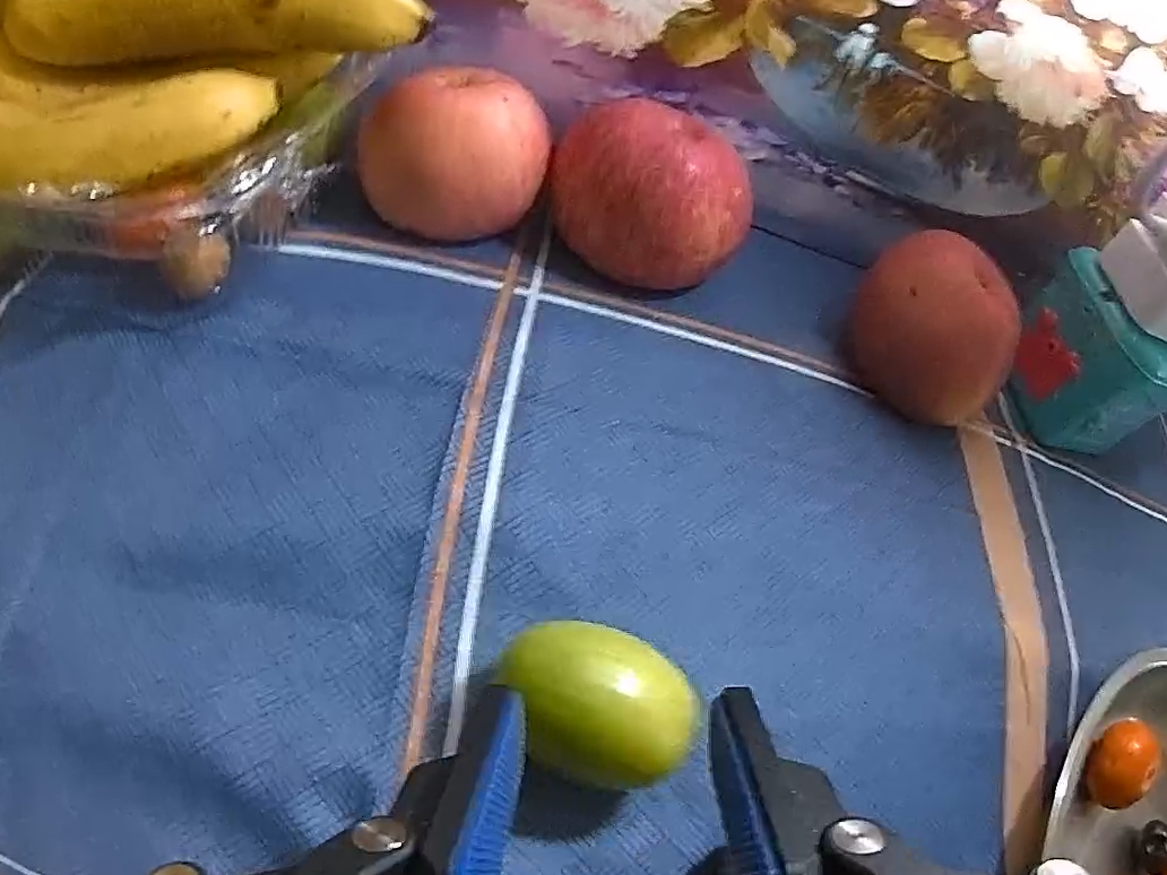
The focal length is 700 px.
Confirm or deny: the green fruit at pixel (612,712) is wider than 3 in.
no
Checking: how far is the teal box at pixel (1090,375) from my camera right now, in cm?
roughly 26.5 cm
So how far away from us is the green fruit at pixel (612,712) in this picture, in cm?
roughly 14.7 cm
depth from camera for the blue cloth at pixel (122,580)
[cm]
roughly 15.6 cm
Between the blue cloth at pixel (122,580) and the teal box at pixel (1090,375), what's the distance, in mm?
roughly 385 mm
